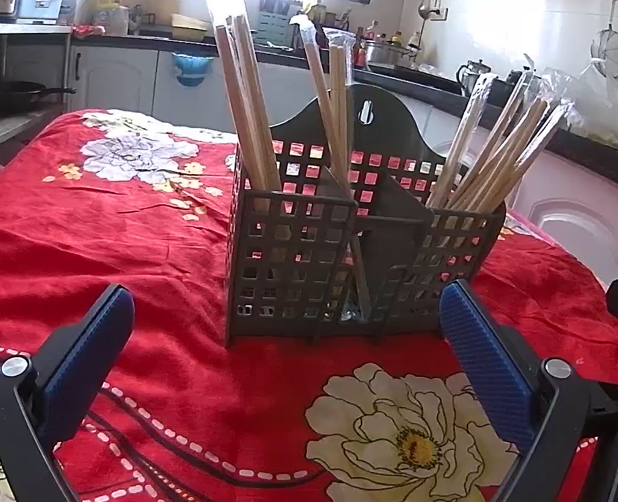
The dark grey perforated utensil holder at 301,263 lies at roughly 0.22m from the camera.
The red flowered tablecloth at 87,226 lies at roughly 0.30m from the camera.
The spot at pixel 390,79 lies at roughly 1.12m from the camera.
